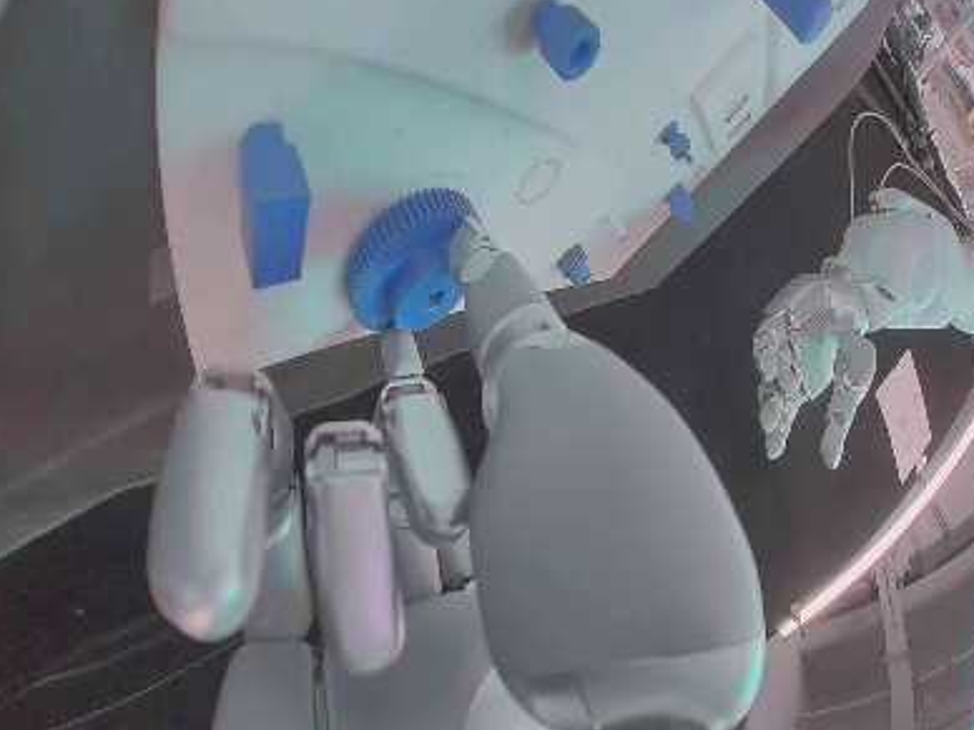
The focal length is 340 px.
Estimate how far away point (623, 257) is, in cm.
35.1
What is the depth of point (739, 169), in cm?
34.5
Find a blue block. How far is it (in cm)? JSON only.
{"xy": [274, 204], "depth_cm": 5.5}
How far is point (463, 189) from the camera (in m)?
0.13
